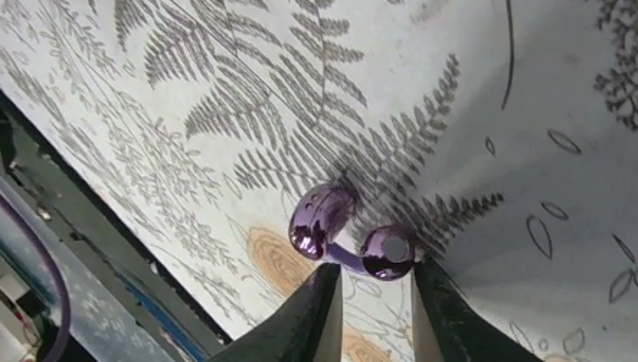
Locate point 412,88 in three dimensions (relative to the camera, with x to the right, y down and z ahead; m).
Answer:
(0.017, -0.017, 0.113)

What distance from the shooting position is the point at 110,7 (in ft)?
0.583

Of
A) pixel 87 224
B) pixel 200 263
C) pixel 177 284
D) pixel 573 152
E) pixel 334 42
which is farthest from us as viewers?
pixel 87 224

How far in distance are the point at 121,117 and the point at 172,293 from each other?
0.435ft

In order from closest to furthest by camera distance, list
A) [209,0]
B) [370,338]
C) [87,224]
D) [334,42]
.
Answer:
[334,42]
[209,0]
[370,338]
[87,224]

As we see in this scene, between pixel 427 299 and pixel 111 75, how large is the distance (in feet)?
0.455

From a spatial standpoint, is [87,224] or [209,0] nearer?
[209,0]

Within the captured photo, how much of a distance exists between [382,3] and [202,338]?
0.280 m

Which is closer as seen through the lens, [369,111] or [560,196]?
[560,196]

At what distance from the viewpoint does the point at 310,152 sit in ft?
0.496

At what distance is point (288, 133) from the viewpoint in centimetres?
15.3

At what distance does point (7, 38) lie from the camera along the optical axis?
25.6 cm

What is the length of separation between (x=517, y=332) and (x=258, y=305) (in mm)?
131

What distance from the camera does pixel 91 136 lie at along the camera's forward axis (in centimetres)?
25.9

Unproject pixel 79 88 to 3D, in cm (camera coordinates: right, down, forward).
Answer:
(-8.5, -3.3, 23.4)

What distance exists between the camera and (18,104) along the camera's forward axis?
30.6 cm

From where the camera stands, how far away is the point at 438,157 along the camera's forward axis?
11.9cm

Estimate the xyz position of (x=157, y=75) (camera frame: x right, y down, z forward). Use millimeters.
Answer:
(-45, -30, 183)

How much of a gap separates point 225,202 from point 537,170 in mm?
123

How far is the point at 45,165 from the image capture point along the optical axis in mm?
341

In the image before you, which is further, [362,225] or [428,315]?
[362,225]

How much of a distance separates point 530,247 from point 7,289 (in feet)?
2.828

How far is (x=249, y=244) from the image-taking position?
0.214 metres
